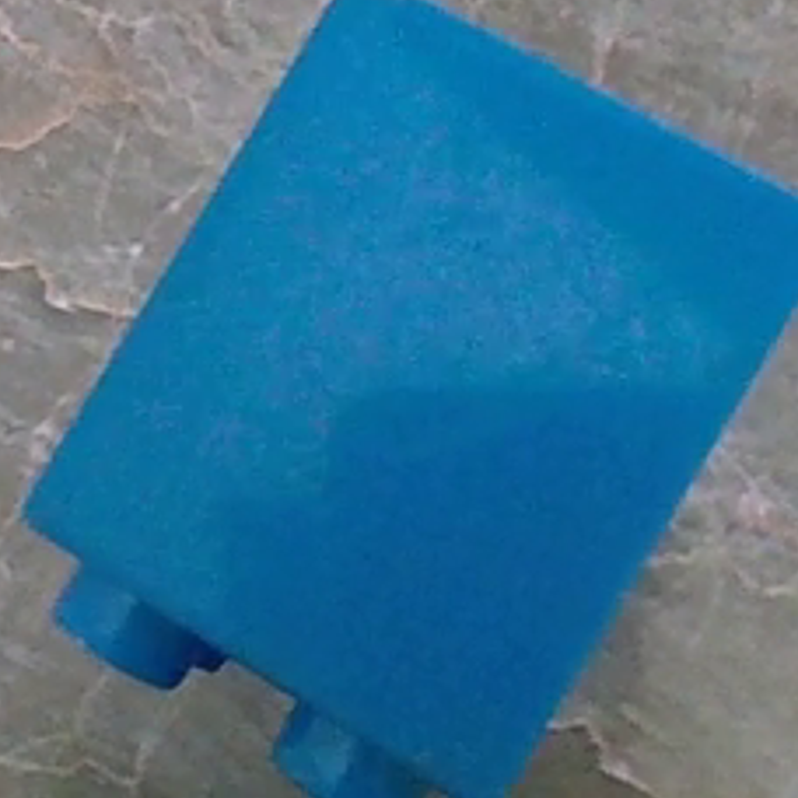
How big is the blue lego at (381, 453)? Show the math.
Actual size ≈ 3.8 cm
Endpoints: (252, 671), (596, 93)
Size in pixels = √((596 − 252)² + (671 − 93)²) = 673 px
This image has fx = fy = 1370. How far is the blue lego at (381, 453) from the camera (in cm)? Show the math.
Distance = focal length × actual size / size in pixels = 1370 × 3.8 / 673 = 7.7 cm
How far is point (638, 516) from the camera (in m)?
0.074
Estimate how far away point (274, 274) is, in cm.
7.8
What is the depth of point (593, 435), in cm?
7.5
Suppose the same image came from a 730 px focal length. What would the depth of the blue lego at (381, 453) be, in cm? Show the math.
Distance = focal length × actual size / size in pixels = 730 × 3.8 / 673 = 4.1 cm
